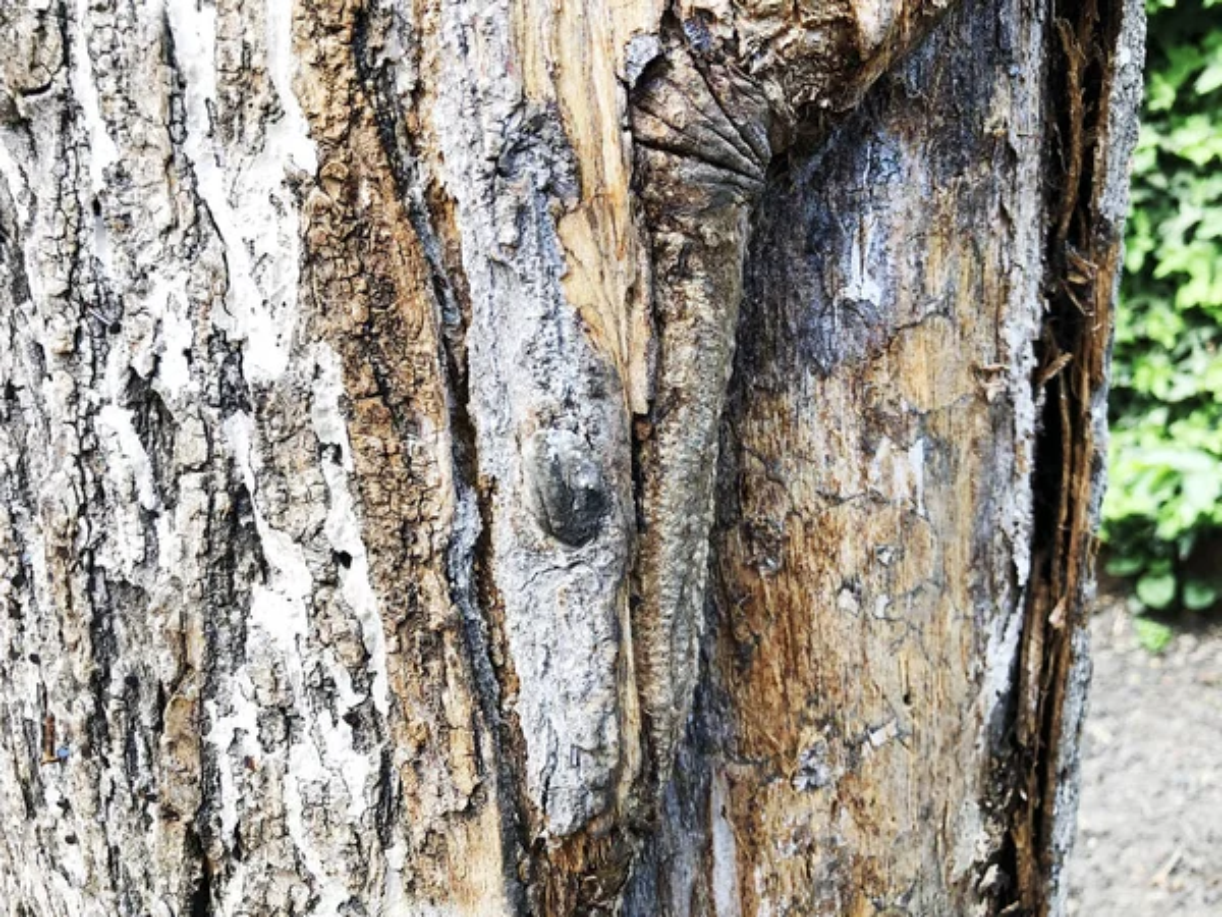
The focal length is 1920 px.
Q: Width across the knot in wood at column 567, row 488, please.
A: Best guess: 2.8 cm.
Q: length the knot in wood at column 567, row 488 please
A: Maybe 4.5 cm.
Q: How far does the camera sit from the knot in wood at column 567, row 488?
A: Roughly 73.2 cm.
